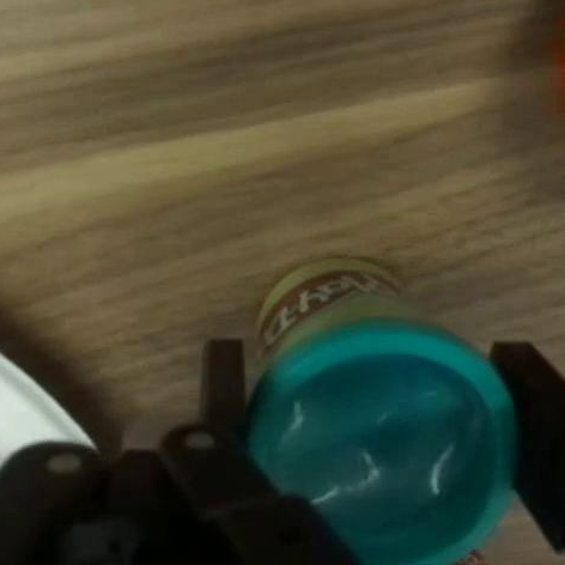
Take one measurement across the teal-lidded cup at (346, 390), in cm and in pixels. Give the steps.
Physical size ≈ 6.8 cm
Edges: (259, 310), (494, 528)
Size in the image = √((494 − 259)² + (528 − 310)²) = 321 px
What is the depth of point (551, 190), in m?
0.193
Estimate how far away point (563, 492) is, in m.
0.134
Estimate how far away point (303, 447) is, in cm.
15.9
